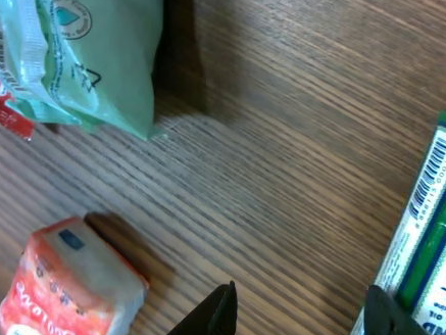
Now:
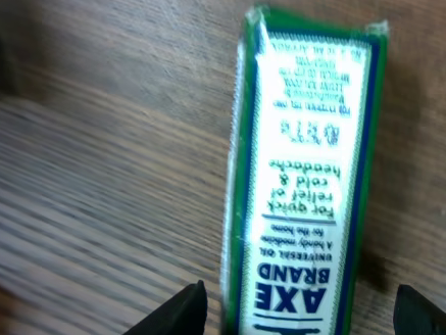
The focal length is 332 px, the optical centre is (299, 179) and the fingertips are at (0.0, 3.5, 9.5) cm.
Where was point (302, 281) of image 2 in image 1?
out of view
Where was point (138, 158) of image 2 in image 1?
[306, 189]
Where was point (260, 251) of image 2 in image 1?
[430, 313]
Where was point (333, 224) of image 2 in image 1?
out of view
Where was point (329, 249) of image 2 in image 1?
out of view
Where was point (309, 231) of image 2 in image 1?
out of view
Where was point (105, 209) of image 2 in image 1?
[266, 223]
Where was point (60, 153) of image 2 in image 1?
[236, 170]
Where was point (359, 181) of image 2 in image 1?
out of view
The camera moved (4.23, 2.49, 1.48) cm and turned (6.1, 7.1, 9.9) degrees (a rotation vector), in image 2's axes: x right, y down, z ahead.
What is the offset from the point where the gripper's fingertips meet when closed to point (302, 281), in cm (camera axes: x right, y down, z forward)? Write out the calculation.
Match in image 1: out of view, so can't triangulate
Depth by eye ~ 7.8 cm
Right of the camera = (x - centre x) * depth / focal length = (302 - 299) * 7.8 / 332 = 0.1 cm
Down from the camera = (y - centre y) * depth / focal length = (281 - 179) * 7.8 / 332 = 2.4 cm
Offset = (right, down, depth) - fingertips = (0.1, 2.4, 7.8) - (0.0, 3.5, 9.5) = (0.1, -1.1, -1.7) cm
Between the fingers? maybe
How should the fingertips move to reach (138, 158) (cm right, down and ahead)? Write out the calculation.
Match in image 1: (306, 189)
Lens distortion: small
Corrected for the turn = (306, 189) rotated by (-6.1, -7.1, -9.9) degrees = (270, 227)
Parallax in x = 270 - 138 = 132 px
Pixels from centre = 270 - 299 = -29 px
Depth = (focal length * move right - pixels from centre * move ahead) / parallax = (332 * 4.23 - (-29) * 1.48) / 132 = (1404.36 - (-42.92)) / 132 = 1447.28 / 132 = 11.0 cm
Right of the camera = (x - centre x) * depth / focal length = (138 - 299) * 11.0 / 332 = -5.3 cm
Down from the camera = (y - centre y) * depth / focal length = (158 - 179) * 11.0 / 332 = -0.7 cm
Offset = (right, down, depth) - fingertips = (-5.3, -0.7, 11.0) - (0.0, 3.5, 9.5) = (-5.3, -4.2, 1.5) cm
Between the fingers? no
